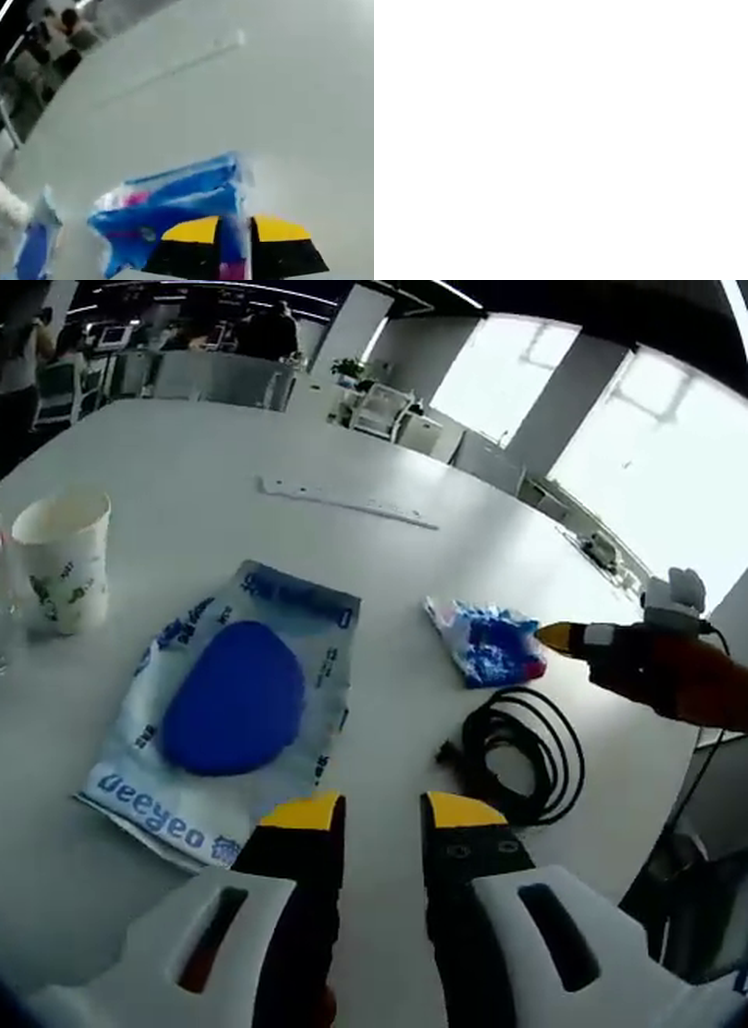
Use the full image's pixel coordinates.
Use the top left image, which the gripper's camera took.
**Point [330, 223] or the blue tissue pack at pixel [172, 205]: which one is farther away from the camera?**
My answer is the blue tissue pack at pixel [172, 205].

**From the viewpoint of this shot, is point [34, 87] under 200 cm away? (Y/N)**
N.

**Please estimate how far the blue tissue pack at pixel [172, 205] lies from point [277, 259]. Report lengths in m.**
Close to 0.093 m.

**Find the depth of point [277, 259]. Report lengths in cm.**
Maybe 6.8 cm.

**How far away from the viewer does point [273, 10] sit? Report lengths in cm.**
32.9 cm.

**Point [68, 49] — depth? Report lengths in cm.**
Somewhere near 272.4 cm.

